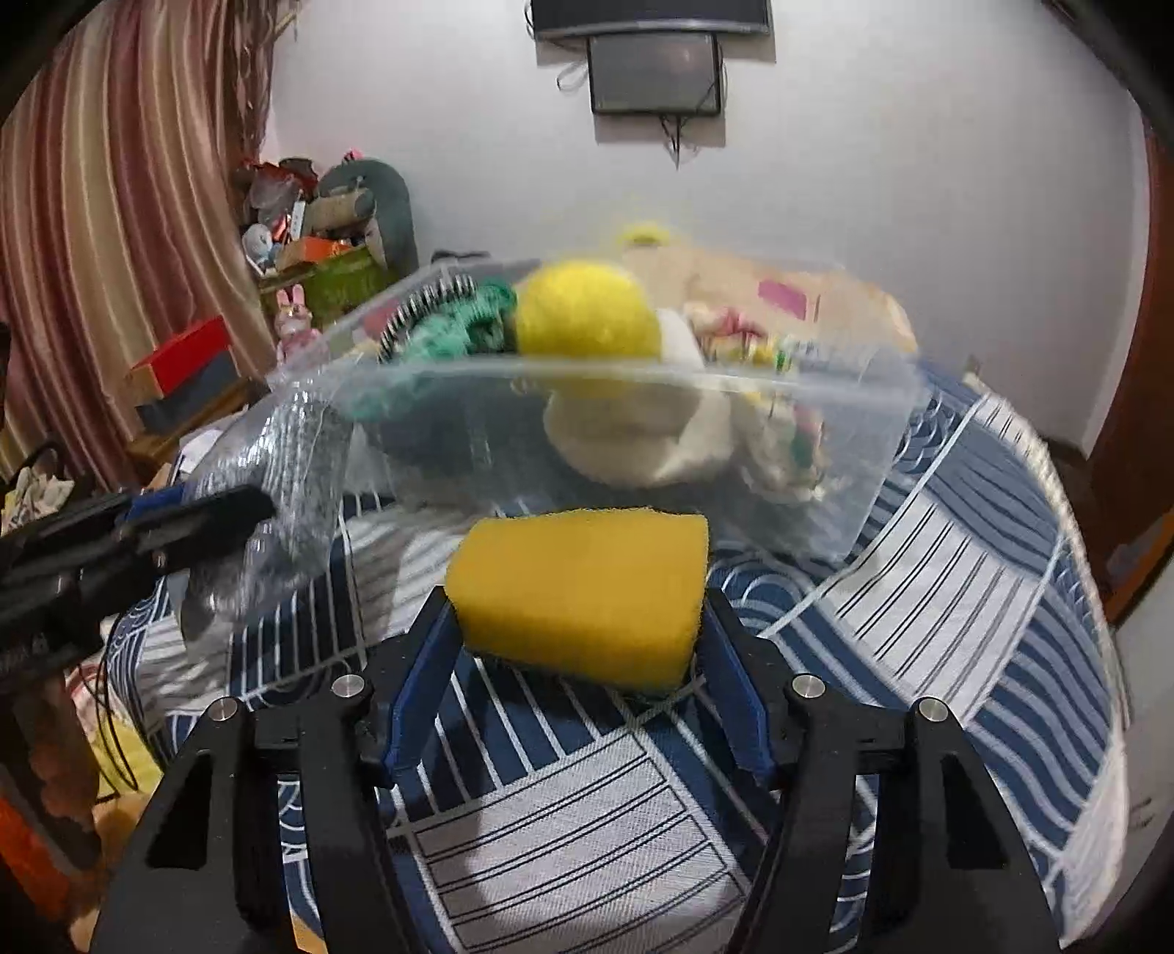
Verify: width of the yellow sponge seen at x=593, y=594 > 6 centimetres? No.
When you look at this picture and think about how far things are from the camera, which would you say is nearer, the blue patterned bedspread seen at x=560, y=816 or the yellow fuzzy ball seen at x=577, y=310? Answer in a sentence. Depth-wise, of the blue patterned bedspread seen at x=560, y=816 and the yellow fuzzy ball seen at x=577, y=310, the nearer is the blue patterned bedspread.
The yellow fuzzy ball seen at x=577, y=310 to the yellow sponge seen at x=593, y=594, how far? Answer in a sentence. The segment joining the yellow fuzzy ball seen at x=577, y=310 and the yellow sponge seen at x=593, y=594 has a length of 7.8 centimetres.
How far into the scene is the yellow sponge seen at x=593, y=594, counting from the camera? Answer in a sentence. The camera depth at the yellow sponge seen at x=593, y=594 is 10.3 centimetres.
